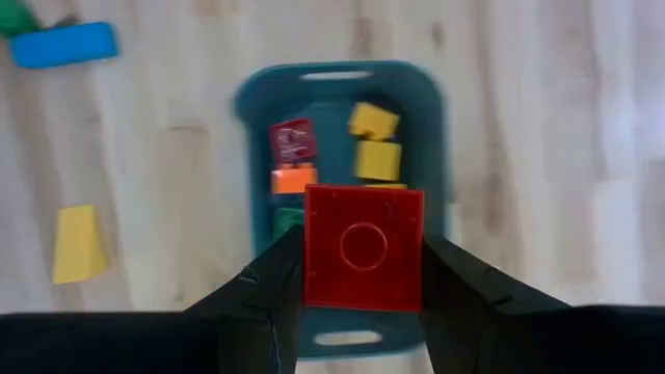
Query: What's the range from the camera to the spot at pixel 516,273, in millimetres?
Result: 326 mm
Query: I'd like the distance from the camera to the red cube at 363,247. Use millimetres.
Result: 86 mm
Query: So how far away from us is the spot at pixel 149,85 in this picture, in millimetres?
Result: 293 mm
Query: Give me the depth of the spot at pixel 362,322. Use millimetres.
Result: 272 mm
